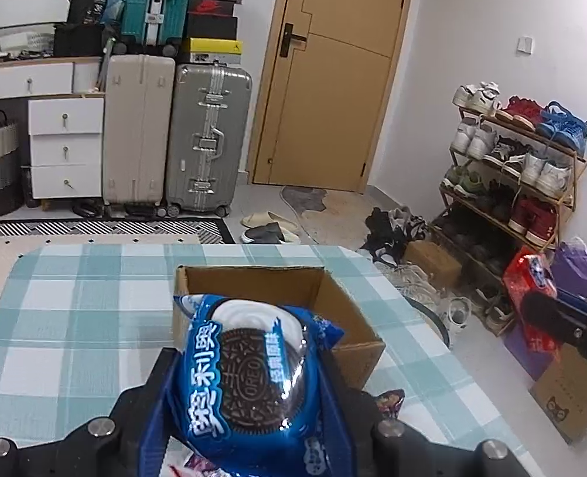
From the camera, how far is the checked tablecloth at pixel x=70, y=319? -> 0.43 m
How far away from the viewer does the spot at pixel x=290, y=103 sit? -> 2.21 m
how far behind the blue Oreo packet at pixel x=258, y=378, depth-wise, is the open cardboard box at pixel x=345, y=307? -> 0.35 m
Depth of the wooden door at pixel x=340, y=44 from the viewer? -> 2.13 m
Measure the straight-line distance from the checked tablecloth at pixel x=70, y=319 to the spot at pixel x=514, y=383. -> 1.55 m
What's the depth of the spot at pixel x=201, y=177 in this frame? -> 1.68 m
Say the depth of the shoe rack at pixel x=515, y=167. -> 1.36 m
Farther one, the spot at pixel x=447, y=87 or the spot at pixel x=514, y=383? -> the spot at pixel x=447, y=87
